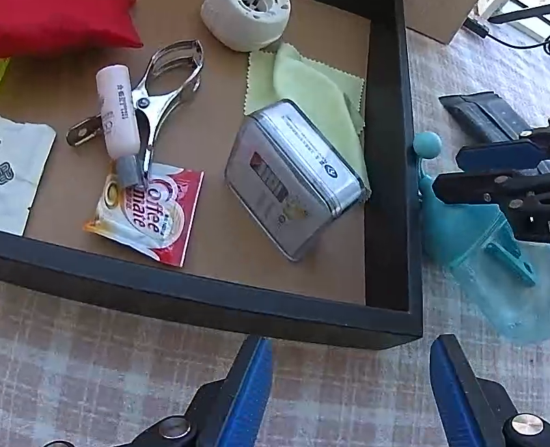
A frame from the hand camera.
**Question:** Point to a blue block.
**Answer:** not in this picture

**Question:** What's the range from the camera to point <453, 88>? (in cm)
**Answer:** about 36.8 centimeters

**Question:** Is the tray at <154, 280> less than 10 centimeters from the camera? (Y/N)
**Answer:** N

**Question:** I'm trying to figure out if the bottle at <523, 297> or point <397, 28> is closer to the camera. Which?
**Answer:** the bottle at <523, 297>

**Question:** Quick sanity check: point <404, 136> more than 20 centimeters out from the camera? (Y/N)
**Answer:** Y

